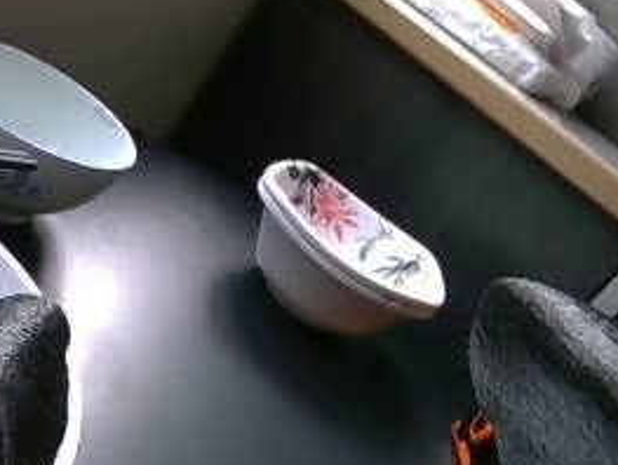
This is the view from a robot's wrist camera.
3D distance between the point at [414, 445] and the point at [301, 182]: 7.5 in
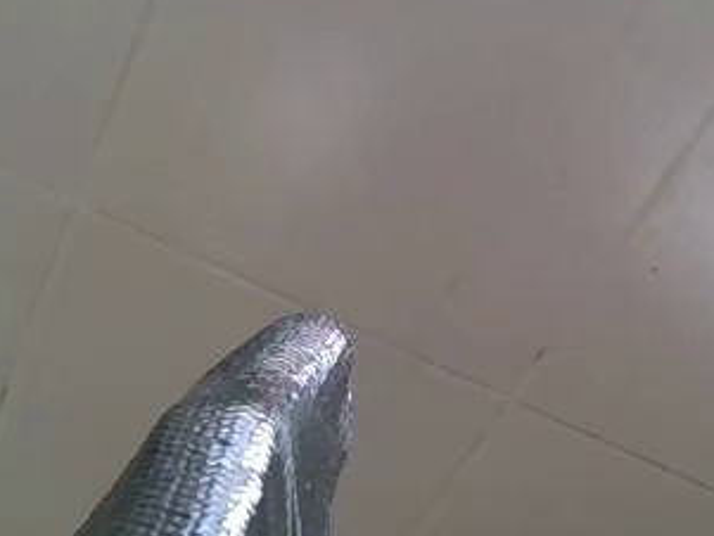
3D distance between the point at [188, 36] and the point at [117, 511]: 12.0 in
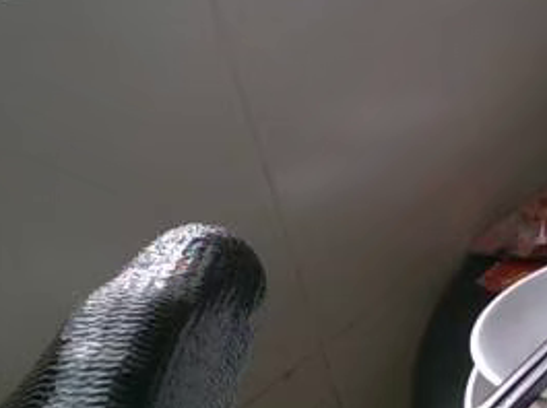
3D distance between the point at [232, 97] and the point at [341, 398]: 7.8 in
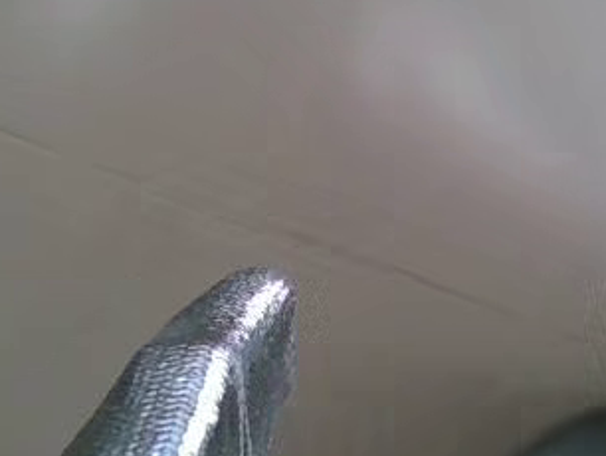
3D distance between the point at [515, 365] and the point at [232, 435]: 16.6 in
